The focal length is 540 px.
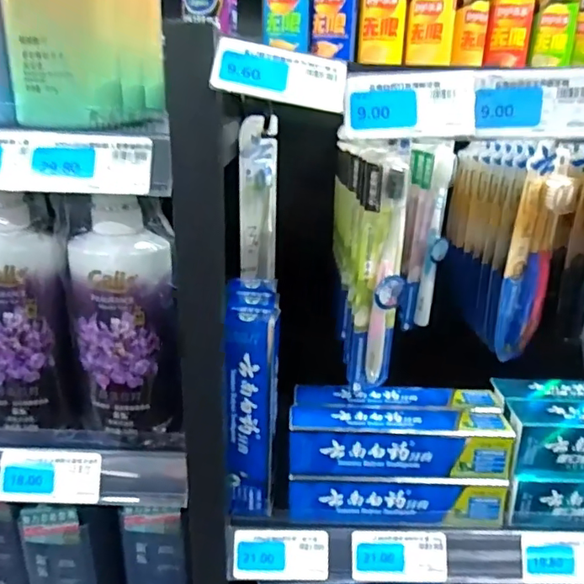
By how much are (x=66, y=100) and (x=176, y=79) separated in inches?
3.11

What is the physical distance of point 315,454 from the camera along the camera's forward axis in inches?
17.66

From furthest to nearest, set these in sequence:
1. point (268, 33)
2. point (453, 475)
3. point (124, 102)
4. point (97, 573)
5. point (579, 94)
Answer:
point (268, 33), point (97, 573), point (453, 475), point (124, 102), point (579, 94)

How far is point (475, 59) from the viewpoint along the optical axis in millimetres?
832

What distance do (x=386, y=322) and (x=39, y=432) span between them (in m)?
0.298

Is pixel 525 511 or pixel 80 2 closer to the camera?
pixel 80 2

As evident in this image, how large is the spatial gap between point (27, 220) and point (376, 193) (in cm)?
26.4

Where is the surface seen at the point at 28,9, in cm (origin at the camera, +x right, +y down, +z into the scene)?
(-16.7, -17.8, 33.9)

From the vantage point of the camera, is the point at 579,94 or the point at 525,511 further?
the point at 525,511

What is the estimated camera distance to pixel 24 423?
43.3 cm

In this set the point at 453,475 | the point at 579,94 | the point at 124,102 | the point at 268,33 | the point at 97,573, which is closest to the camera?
the point at 579,94

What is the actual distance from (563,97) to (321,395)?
0.303m

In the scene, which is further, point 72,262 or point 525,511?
point 525,511

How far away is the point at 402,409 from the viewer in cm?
47.6

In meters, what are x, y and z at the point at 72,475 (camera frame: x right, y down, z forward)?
(-0.178, 0.148, 0.435)

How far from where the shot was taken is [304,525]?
18.14 inches

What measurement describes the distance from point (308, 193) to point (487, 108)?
0.340 meters

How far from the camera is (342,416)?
0.456 m

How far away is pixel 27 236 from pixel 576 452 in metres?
0.469

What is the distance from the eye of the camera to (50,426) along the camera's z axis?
440 mm

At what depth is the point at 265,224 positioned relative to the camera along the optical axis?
61.2cm

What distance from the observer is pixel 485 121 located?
34.5 cm

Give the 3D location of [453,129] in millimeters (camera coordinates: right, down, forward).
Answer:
(103, -103, 340)
